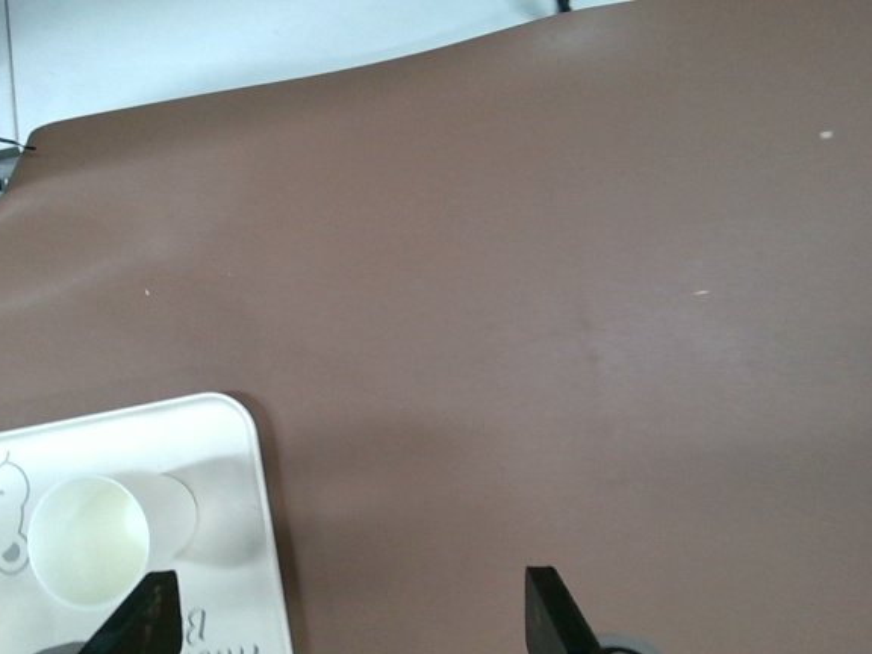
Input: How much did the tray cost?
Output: I can't tell its price from the photo.
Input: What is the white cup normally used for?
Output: Holding drinks
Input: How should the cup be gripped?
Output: Gently by its sides, without crushing it
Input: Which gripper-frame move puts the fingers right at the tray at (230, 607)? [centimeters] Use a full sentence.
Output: Relative to the gripper's fingertips, the tray at (230, 607) is positioned 9.7 centimeters left, 13.4 centimeters down and 22.5 centimeters forward.
